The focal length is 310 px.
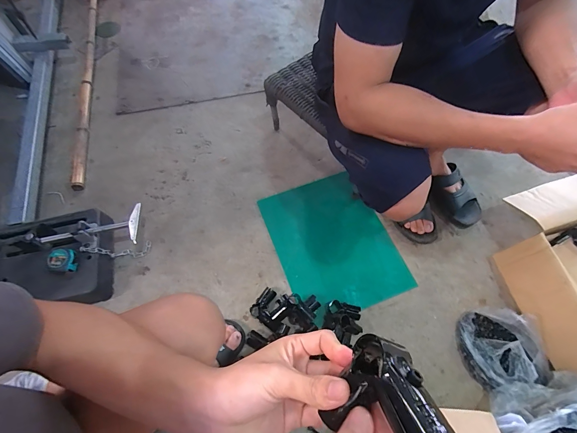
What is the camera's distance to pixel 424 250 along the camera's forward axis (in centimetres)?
86.6

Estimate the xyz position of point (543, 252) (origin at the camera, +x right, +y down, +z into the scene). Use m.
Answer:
(0.598, 0.084, 0.715)

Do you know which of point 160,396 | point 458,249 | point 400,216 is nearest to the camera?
point 160,396

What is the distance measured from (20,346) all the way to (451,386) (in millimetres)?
803

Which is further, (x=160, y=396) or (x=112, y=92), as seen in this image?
(x=112, y=92)

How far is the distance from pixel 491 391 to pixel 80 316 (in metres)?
0.827

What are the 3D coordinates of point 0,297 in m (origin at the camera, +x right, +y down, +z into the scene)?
(-0.274, 0.077, 0.290)

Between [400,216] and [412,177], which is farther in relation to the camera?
[400,216]

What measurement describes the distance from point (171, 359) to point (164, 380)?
2.0cm

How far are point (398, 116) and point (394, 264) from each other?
0.472m

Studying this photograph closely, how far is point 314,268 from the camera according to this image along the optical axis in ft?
2.757

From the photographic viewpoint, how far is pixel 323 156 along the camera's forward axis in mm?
1001

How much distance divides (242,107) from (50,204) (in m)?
0.686

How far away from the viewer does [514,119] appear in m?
0.440

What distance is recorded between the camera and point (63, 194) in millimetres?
938

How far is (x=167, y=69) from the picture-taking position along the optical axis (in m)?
1.179

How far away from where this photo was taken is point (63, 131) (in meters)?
1.048

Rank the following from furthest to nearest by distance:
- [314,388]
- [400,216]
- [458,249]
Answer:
1. [458,249]
2. [400,216]
3. [314,388]

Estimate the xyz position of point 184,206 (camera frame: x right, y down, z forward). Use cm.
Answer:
(-31.4, -3.0, 92.3)

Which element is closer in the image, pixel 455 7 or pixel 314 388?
pixel 314 388

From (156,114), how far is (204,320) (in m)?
0.943

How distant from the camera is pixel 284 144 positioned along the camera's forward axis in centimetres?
102.5

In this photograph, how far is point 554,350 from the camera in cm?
67.3
